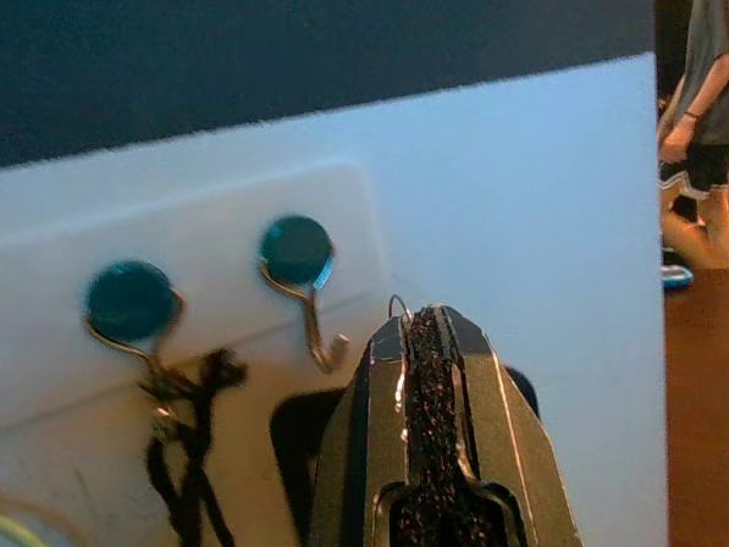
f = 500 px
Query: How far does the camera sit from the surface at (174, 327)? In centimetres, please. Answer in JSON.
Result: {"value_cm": 11.8}
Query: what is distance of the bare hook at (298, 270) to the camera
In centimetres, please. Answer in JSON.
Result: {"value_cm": 13.2}
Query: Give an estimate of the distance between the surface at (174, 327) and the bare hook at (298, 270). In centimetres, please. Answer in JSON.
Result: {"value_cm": 3.4}
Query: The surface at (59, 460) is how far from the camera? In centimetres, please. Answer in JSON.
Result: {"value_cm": 11.0}
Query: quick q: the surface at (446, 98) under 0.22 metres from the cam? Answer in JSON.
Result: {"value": true}
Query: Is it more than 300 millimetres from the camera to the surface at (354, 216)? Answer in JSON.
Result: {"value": false}
